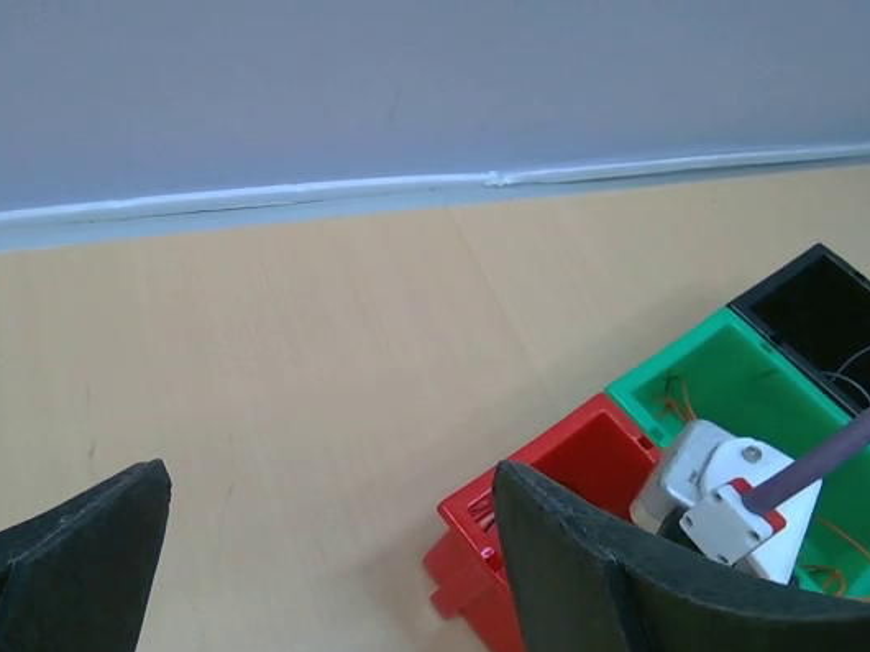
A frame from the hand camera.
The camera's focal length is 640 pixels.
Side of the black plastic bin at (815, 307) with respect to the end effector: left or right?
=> From what I can see, right.
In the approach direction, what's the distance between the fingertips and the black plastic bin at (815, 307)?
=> Around 24.5cm forward.
